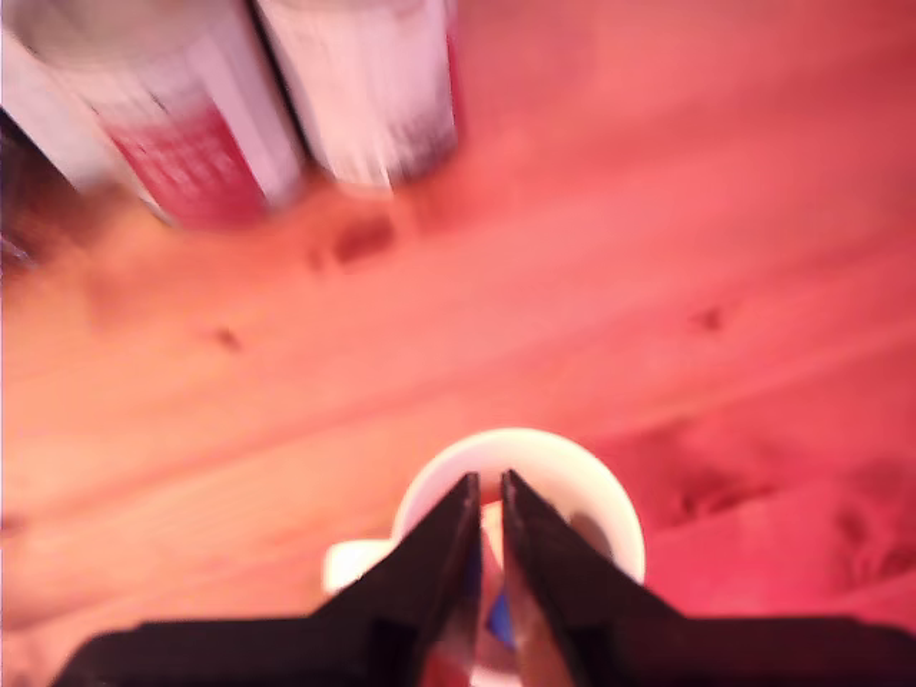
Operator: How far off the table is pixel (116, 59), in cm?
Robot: roughly 11.7 cm
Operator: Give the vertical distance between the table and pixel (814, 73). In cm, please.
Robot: roughly 0.0 cm
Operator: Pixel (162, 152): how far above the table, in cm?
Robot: roughly 6.8 cm
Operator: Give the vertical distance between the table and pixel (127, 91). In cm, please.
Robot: roughly 10.4 cm
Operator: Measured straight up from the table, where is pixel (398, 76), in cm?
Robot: roughly 7.3 cm
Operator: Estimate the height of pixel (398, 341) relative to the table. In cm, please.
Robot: roughly 0.0 cm
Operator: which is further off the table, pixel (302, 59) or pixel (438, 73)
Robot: pixel (302, 59)
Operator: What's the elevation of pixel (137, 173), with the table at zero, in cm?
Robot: roughly 5.3 cm
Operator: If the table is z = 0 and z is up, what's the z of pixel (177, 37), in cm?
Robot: roughly 11.7 cm
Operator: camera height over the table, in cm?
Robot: roughly 28.8 cm
